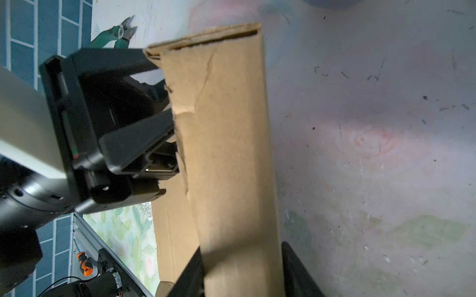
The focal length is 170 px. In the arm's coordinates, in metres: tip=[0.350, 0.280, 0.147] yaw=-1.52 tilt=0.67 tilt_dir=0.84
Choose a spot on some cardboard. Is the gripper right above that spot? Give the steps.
Cardboard: at (212, 64)
Spot straight below the gripper: (241, 249)
Error right in the picture ≈ 0.004 m
Error up in the picture ≈ 0.084 m
Picture right, in the arm's axes = (cos(yaw), sin(yaw)) = (cos(-1.52), sin(-1.52)) = (0.051, -0.999)
Picture up, in the arm's axes = (-sin(yaw), cos(yaw)) = (0.999, 0.051)
Move = error right · picture right + error up · picture up = 0.004 · (0.051, -0.999) + 0.084 · (0.999, 0.051) = (0.084, 0.000) m
Target = tip + move = (0.350, 0.280) + (0.084, 0.000) = (0.434, 0.280) m
Length of the move = √(0.084² + 0.000²) = 0.084 m
Lined up (within 0.02 m)? 0.084 ≥ 0.02, so no
